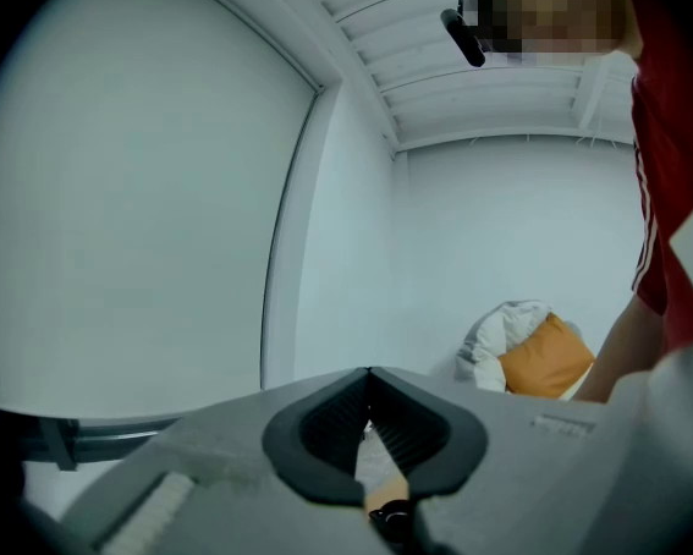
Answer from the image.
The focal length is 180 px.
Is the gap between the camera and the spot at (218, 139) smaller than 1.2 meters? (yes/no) yes
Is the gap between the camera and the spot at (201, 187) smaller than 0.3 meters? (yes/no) no
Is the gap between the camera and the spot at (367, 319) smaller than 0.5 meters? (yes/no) no
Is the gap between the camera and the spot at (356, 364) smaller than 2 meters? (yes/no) yes
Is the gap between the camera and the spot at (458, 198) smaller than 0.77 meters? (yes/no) no
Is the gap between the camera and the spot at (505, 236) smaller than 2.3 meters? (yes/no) yes
